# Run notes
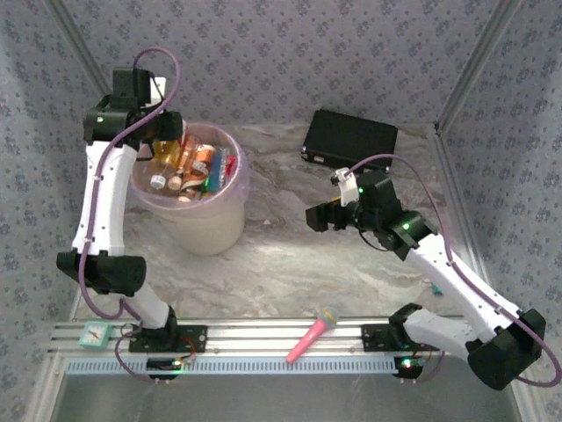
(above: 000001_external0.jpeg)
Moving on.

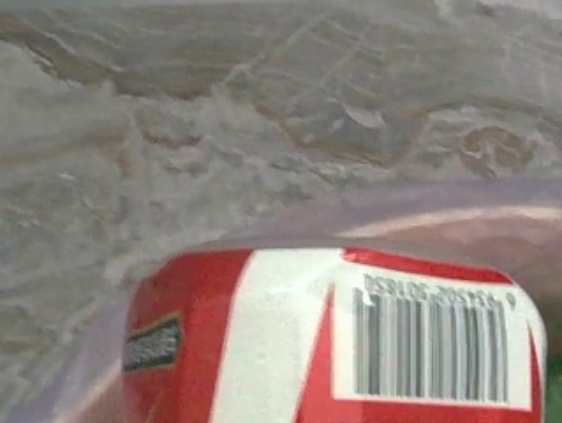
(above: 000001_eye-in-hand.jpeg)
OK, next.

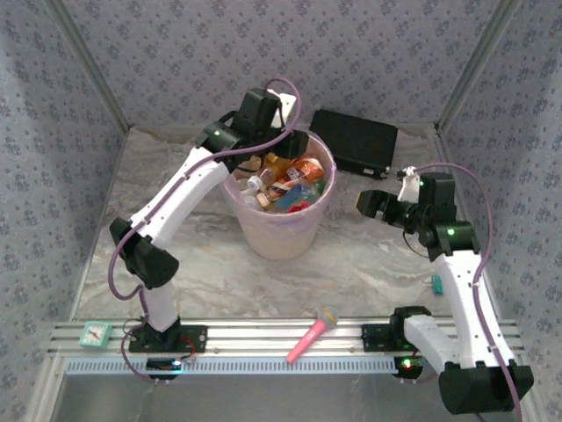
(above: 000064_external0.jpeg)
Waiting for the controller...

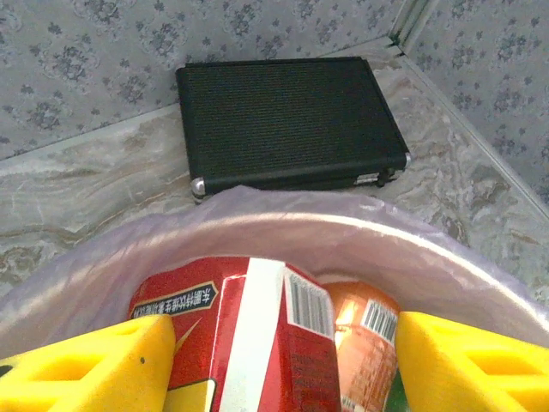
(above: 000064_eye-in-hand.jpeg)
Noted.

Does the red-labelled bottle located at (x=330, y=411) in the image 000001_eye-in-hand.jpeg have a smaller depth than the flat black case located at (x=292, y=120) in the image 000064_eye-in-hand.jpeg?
Yes.
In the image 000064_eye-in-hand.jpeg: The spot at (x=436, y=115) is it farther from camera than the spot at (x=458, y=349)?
Yes.
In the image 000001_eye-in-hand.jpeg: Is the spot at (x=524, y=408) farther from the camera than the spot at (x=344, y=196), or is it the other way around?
The spot at (x=344, y=196).
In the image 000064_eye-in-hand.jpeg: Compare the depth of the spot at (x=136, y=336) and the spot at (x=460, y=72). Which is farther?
The spot at (x=460, y=72).
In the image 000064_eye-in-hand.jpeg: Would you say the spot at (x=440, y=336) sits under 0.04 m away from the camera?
No.
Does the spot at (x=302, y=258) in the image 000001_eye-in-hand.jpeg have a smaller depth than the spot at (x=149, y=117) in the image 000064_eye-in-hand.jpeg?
Yes.
